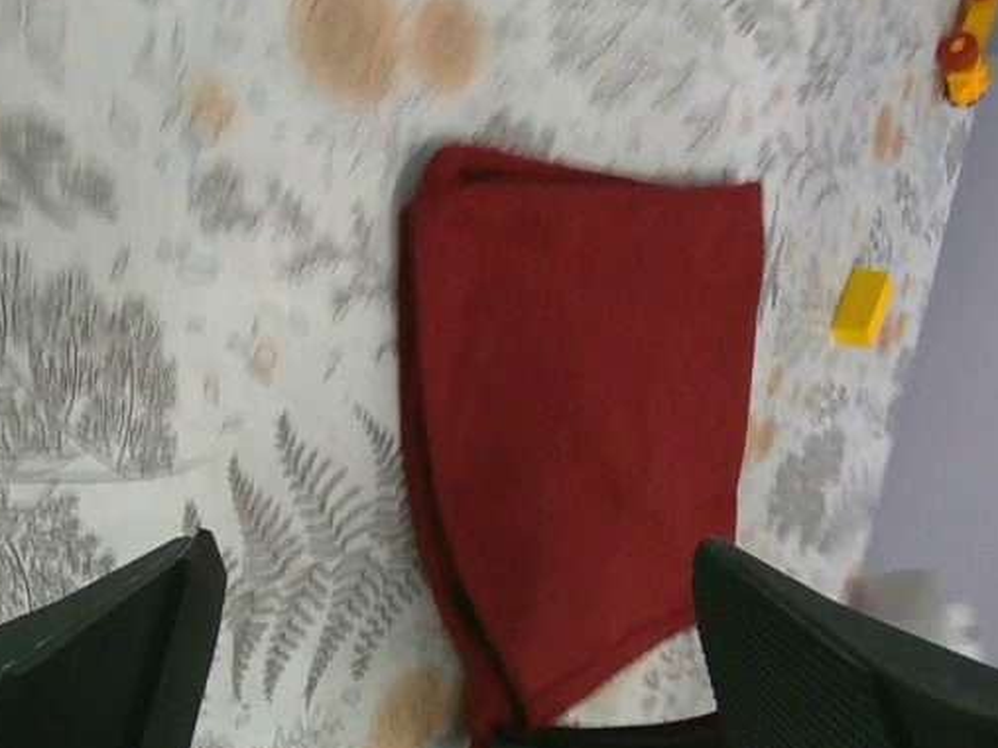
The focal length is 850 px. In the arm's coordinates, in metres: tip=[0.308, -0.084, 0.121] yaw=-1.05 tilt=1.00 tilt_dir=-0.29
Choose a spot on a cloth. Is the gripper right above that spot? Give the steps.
Cloth: at (577, 272)
Going straight down, the gripper lands at: (148, 443)
Gap right in the image ~ 0.185 m
Gap up in the image ~ 0.035 m
Image right, in the arm's axes = (cos(yaw), sin(yaw)) = (cos(-1.05), sin(-1.05)) = (0.498, -0.867)
Image up, in the arm's axes = (-sin(yaw), cos(yaw)) = (0.867, 0.498)
Move = gap right * image right + gap up * image up = 0.185 * (0.498, -0.867) + 0.035 * (0.867, 0.498) = (0.122, -0.143) m
New position = tip + move = (0.308, -0.084) + (0.122, -0.143) = (0.430, -0.227) m
Distance to move = sqrt(0.122**2 + (-0.143)**2) = 0.188 m
Lined up (within 0.02 m)? 0.188 >= 0.02, so no
